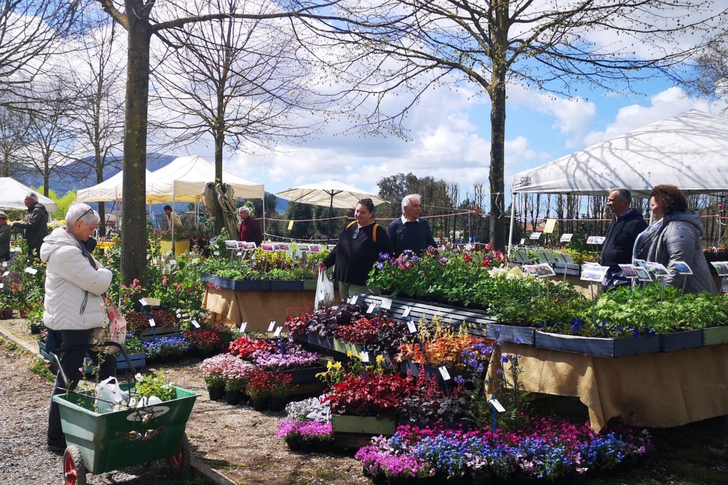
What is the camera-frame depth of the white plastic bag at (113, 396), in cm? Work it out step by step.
Edges: (111, 377), (111, 411)
Real span across the view ~ 19.8 cm
Span in pixels = 411 - 377 = 34 px
Focal length ~ 680 px
Distance = focal length * real span / span in pixels = 680 * 19.8 / 34 = 396.0 cm
